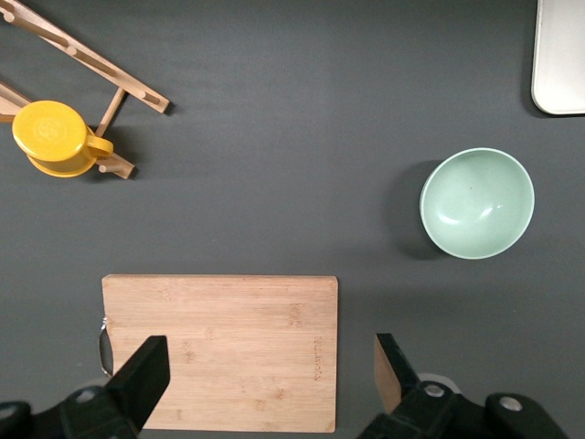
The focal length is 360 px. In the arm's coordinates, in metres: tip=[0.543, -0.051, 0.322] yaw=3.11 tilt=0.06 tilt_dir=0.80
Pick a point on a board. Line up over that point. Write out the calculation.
Board: pixel (219, 353)
Spot straight below the gripper: (297, 236)
Gap right in the picture ≈ -0.115 m
Gap up in the picture ≈ -0.167 m
Picture right, in the arm's axes = (cos(yaw), sin(yaw)) = (cos(3.11), sin(3.11)) = (-1.000, 0.032)
Picture up, in the arm's axes = (-sin(yaw), cos(yaw)) = (-0.032, -1.000)
Move = gap right · picture right + gap up · picture up = -0.115 · (-1.000, 0.032) + (-0.167) · (-0.032, -1.000) = (0.120, 0.163) m
New position = tip + move = (0.543, -0.051) + (0.120, 0.163) = (0.663, 0.112) m
Length of the move = √(0.120² + 0.163²) = 0.202 m
Lined up before the move (within 0.02 m)? 0.202 ≥ 0.02, so no
